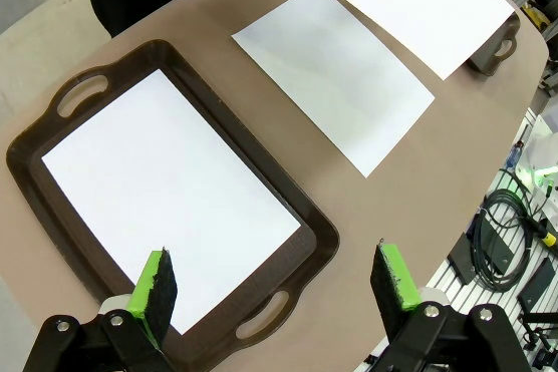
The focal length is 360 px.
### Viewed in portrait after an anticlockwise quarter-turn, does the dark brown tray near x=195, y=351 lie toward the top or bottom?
Bottom

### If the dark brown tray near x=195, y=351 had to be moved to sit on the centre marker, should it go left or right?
Right

